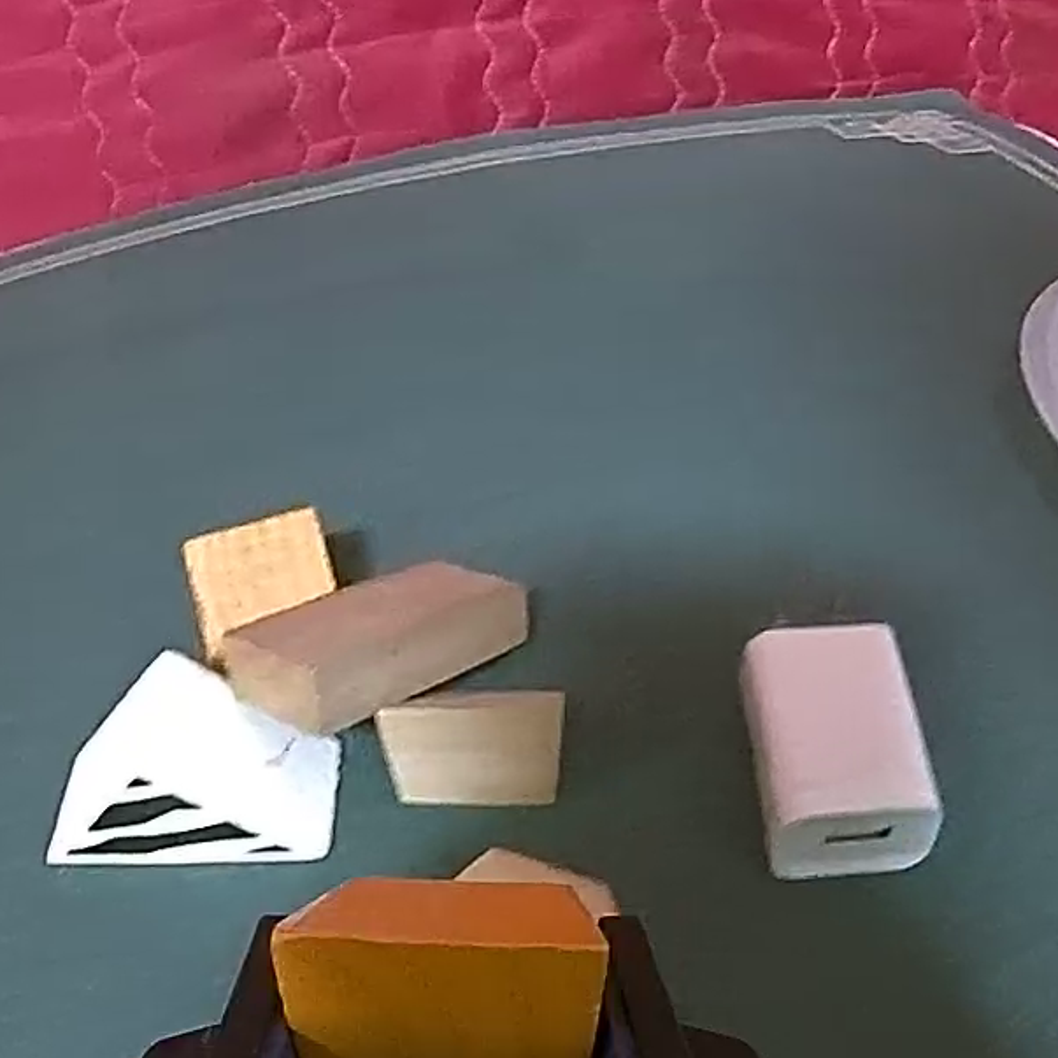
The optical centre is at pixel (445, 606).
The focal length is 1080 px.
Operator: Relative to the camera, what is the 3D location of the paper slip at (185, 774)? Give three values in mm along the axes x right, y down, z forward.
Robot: -50, 20, 191
